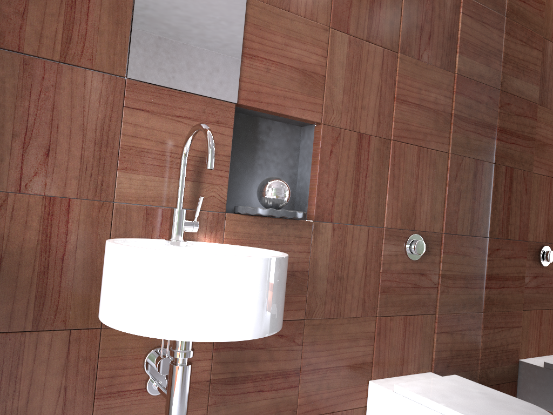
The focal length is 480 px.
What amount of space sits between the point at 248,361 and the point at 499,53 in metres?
1.64

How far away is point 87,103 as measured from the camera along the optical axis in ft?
3.84

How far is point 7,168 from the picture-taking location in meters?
1.08

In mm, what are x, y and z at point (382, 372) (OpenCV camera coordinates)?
(380, 594, 1723)

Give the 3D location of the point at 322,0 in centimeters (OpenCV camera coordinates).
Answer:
(15, -67, 155)

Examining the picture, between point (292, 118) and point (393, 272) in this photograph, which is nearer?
point (292, 118)

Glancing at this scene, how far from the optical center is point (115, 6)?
120cm

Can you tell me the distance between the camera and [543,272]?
1835mm

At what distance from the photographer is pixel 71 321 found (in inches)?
45.8

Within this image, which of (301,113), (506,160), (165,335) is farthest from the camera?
(506,160)

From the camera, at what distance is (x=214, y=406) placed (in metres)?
1.37

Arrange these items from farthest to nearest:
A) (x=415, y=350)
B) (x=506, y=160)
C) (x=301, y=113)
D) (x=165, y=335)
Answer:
(x=506, y=160), (x=415, y=350), (x=301, y=113), (x=165, y=335)

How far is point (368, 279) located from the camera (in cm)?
168

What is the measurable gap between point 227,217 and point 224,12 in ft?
1.91

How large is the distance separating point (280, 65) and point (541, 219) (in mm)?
1190

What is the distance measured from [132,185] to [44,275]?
30cm

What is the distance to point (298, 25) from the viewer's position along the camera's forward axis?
1.50m

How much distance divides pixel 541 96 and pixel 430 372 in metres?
1.17

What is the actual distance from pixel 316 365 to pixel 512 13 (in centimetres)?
167

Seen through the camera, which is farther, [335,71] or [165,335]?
[335,71]

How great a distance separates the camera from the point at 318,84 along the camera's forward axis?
155 cm

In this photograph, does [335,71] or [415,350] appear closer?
[335,71]

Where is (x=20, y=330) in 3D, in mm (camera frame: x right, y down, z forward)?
(-590, 283, 1105)
